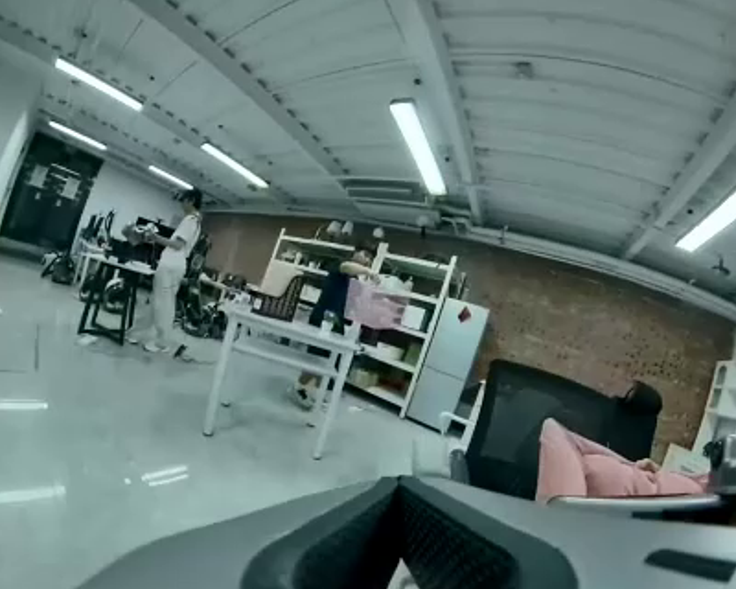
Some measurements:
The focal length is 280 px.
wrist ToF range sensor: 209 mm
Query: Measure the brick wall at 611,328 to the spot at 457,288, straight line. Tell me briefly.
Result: roughly 6.6 ft
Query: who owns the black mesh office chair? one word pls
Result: Unknown
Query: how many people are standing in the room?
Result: two people
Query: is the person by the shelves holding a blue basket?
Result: no, it's pink
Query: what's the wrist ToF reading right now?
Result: 209 mm
